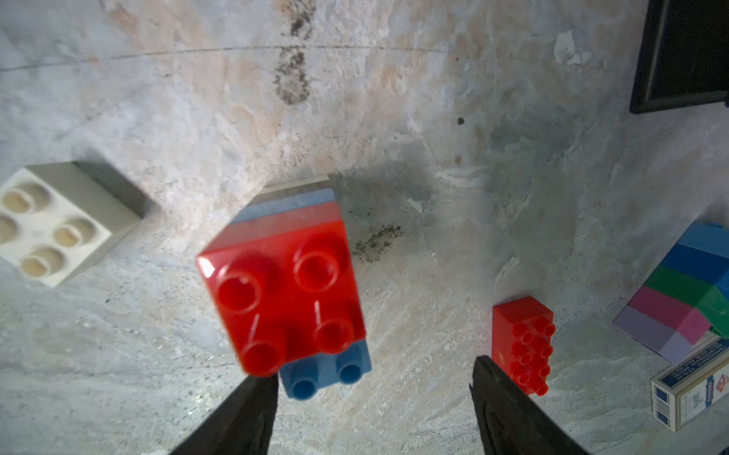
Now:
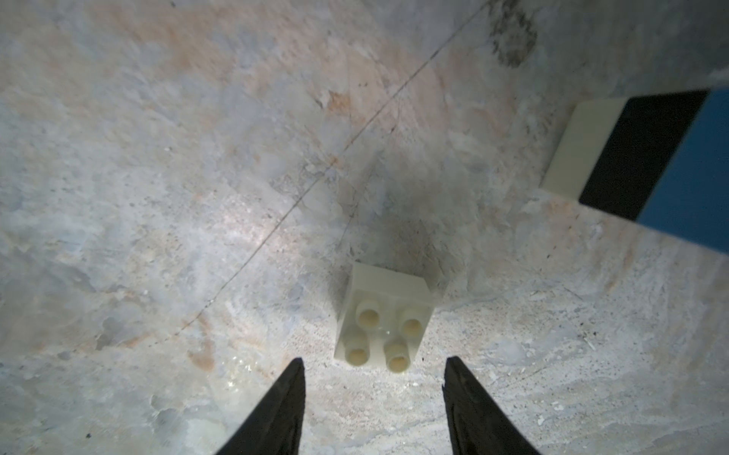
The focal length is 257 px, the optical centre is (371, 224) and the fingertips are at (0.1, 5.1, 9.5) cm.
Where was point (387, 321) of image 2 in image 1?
[44, 221]
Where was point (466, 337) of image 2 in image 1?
[164, 299]
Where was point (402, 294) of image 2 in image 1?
[89, 212]
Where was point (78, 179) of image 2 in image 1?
out of view
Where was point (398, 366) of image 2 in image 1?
[33, 270]
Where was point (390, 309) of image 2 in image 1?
[57, 213]
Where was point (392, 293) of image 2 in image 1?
[75, 203]
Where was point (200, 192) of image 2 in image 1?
out of view
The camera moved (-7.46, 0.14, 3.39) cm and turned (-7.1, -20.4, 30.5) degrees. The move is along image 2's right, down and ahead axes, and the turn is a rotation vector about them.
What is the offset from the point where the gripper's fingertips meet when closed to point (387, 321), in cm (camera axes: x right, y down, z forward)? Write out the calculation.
Same point in image 1: (44, 221)
Lens distortion: small
Without the rotation = (44, 221) rotated by (7.1, 20.4, -30.5) degrees = (237, 295)
Shift in x = 237 − 387 = -150 px
Pixels from centre = 237 − 371 = -134 px
Depth = (focal length × move right − pixels from centre × move ahead) / shift = (257 × (-7.46) − (-134) × 3.39) / (-150) = (-1917.22 − (-454.26)) / (-150) = -1462.96 / (-150) = 9.8 cm
Right of the camera ≈ 0.6 cm
Down from the camera ≈ 3.5 cm
Offset = (right, down, depth) − fingertips = (0.6, 3.5, 9.8) − (0.1, 5.1, 9.5) = (0.5, -1.6, 0.3) cm
Would closing now pinch that exact spot? maybe
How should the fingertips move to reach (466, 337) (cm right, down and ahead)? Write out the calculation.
Same point in image 1: (164, 299)
Lens distortion: small
Without the rotation = (164, 299) rotated by (7.1, 20.4, -30.5) degrees = (330, 313)
Shift in x = 330 − 466 = -136 px
Pixels from centre = 330 − 371 = -41 px
Depth = (focal length × move right − pixels from centre × move ahead) / shift = (257 × (-7.46) − (-41) × 3.39) / (-136) = (-1917.22 − (-138.99)) / (-136) = -1778.23 / (-136) = 13.1 cm
Right of the camera ≈ 4.8 cm
Down from the camera ≈ 5.4 cm
Offset = (right, down, depth) − fingertips = (4.8, 5.4, 13.1) − (0.1, 5.1, 9.5) = (4.7, 0.3, 3.6) cm
Would closing now pinch that exact spot? no
